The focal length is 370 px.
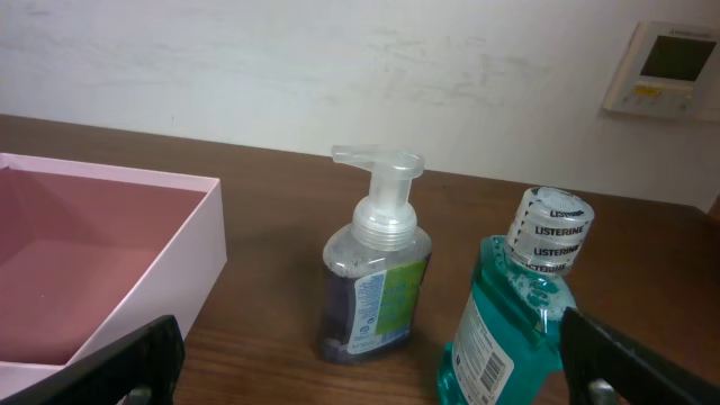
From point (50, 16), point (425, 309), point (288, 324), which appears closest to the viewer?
point (288, 324)

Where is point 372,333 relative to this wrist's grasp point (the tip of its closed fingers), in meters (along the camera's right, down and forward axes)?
(0.012, 0.062, 0.171)

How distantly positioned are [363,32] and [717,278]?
1.826 ft

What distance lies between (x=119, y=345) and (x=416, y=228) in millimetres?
201

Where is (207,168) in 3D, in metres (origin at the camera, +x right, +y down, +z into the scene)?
(-0.220, -0.049, 0.536)

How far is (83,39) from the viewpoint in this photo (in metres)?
0.556

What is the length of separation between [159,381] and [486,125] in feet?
1.923

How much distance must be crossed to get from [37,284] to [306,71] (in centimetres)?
41.9

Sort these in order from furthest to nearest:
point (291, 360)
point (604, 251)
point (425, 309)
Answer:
1. point (604, 251)
2. point (425, 309)
3. point (291, 360)

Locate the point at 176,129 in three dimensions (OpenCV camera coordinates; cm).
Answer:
(-30.9, -12.2, 62.1)

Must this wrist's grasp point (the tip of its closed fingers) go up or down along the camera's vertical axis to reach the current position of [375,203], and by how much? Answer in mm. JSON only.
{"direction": "up", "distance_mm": 34}

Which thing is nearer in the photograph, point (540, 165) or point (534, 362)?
point (534, 362)

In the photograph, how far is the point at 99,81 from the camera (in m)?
0.586

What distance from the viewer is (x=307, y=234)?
16.56 inches

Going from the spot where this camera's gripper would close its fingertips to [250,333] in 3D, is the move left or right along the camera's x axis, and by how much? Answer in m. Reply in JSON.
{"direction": "left", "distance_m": 0.086}

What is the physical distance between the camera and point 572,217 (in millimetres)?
160

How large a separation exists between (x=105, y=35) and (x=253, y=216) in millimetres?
391

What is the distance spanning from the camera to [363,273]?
0.763 feet

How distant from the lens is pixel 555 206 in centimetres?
16.3

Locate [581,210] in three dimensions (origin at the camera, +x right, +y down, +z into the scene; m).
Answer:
(0.101, 0.004, 0.163)

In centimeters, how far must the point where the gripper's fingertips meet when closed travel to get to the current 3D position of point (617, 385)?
5.6

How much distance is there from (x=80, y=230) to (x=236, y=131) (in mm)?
308

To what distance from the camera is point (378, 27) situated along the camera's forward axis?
0.527 metres

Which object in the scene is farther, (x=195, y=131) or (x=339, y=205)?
(x=195, y=131)

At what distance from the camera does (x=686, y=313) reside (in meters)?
0.380

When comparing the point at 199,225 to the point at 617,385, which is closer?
the point at 617,385

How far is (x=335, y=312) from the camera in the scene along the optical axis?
0.827ft
